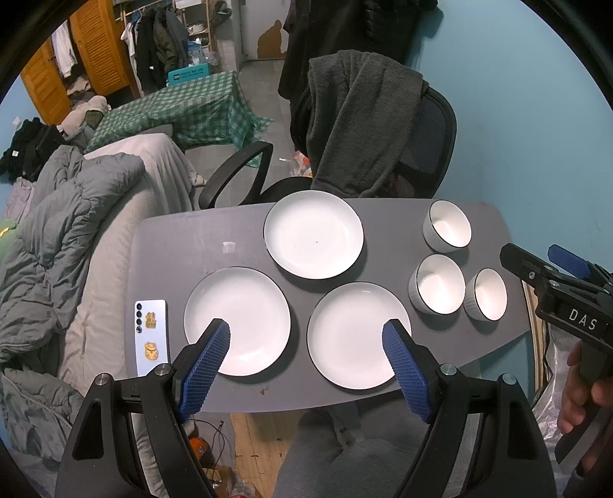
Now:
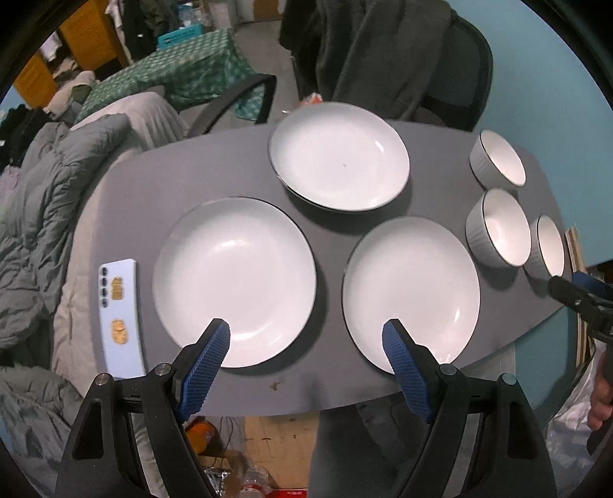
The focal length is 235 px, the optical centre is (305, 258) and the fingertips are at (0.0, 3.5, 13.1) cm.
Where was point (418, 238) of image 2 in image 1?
[364, 297]
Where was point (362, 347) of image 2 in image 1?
[320, 370]
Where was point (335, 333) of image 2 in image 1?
[304, 360]
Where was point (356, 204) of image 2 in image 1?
[320, 274]
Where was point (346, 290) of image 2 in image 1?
[310, 331]
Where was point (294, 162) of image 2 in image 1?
[280, 238]
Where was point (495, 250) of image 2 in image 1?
[425, 304]
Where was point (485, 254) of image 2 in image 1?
[421, 306]
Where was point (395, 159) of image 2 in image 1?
[354, 239]
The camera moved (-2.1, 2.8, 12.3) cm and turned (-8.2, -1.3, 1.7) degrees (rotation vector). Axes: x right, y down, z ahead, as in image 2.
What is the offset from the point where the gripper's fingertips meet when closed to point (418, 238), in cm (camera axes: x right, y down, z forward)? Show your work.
Same point in image 1: (364, 297)
Lens distortion: too large to triangulate
Depth ≈ 23.8 cm
Right of the camera ≈ 12.6 cm
Down from the camera ≈ -2.2 cm
Offset = (right, down, depth) - fingertips = (12.6, -2.2, 23.8) - (0.0, 3.5, 13.1) = (12.6, -5.7, 10.7) cm
Between the fingers? no
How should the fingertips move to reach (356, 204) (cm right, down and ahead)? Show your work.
Same point in image 1: (320, 274)
Lens distortion: too large to triangulate
Depth ≈ 24.6 cm
Right of the camera ≈ 5.6 cm
Down from the camera ≈ -5.9 cm
Offset = (right, down, depth) - fingertips = (5.6, -5.9, 24.6) - (0.0, 3.5, 13.1) = (5.6, -9.4, 11.5) cm
Between the fingers? no
